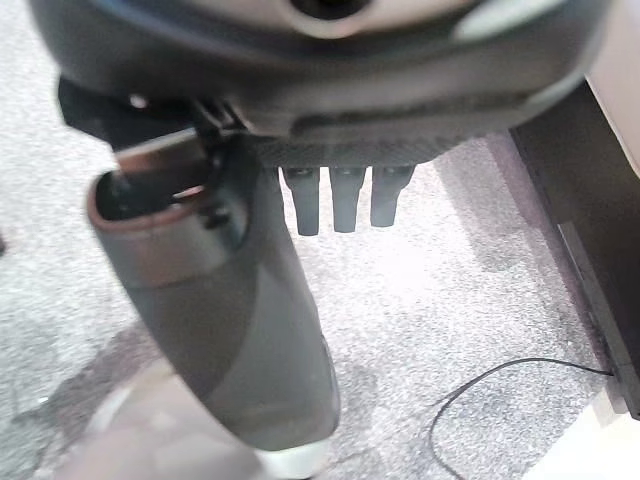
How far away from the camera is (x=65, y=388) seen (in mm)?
389

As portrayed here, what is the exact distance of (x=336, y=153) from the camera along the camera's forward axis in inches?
2.64

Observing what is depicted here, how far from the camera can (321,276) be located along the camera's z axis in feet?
1.583

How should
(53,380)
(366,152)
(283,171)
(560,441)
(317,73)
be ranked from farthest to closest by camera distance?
(560,441) > (53,380) > (283,171) > (366,152) > (317,73)

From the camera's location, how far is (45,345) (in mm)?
396

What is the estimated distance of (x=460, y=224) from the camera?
54.2 centimetres

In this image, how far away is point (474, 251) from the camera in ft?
1.753

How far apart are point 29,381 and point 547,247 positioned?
2.736 feet

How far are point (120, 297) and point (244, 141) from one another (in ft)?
1.502

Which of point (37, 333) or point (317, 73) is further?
point (37, 333)

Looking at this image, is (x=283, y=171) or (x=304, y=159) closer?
(x=304, y=159)

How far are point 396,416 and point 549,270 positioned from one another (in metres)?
0.383

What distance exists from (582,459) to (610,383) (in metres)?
0.140

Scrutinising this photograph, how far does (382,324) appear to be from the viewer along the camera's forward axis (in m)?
0.482

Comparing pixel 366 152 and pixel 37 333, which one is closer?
pixel 366 152

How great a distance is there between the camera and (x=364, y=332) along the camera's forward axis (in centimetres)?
47.4

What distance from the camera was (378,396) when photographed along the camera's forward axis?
45.7 centimetres

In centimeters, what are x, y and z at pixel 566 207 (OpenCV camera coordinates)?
(44.0, -7.6, 53.8)

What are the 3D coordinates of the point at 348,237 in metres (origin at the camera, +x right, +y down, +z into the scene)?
(0.049, -0.021, 0.503)

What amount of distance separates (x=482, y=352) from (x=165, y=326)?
1.804 feet

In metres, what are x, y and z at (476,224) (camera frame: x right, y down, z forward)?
(0.284, -0.046, 0.547)

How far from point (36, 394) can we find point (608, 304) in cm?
86.4

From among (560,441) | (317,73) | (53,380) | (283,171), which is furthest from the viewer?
(560,441)
